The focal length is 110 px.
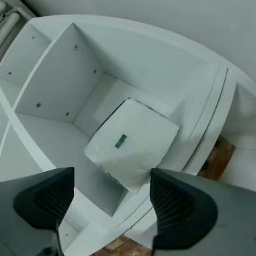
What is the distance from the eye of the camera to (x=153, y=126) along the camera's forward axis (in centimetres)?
11.3

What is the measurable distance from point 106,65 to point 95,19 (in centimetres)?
16.1

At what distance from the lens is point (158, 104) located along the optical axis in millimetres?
348

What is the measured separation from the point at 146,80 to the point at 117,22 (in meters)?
0.16

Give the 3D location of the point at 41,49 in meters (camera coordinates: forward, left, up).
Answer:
(0.310, 0.364, 0.332)

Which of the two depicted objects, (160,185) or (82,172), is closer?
(160,185)

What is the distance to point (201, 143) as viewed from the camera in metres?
0.11

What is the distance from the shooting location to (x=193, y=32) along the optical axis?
308 millimetres

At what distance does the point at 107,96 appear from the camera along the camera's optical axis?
372mm

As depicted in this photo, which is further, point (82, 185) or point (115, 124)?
point (82, 185)

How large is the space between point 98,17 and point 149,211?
324mm

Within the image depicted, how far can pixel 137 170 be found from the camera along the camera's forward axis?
0.10m

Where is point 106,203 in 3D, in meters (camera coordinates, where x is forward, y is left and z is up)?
(0.152, 0.029, -0.117)

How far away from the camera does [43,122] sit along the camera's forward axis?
0.23 metres

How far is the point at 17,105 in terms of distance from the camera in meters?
0.16

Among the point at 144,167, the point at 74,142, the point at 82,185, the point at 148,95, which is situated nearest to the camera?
the point at 144,167

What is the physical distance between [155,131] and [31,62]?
548mm

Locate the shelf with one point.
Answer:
(44, 133)
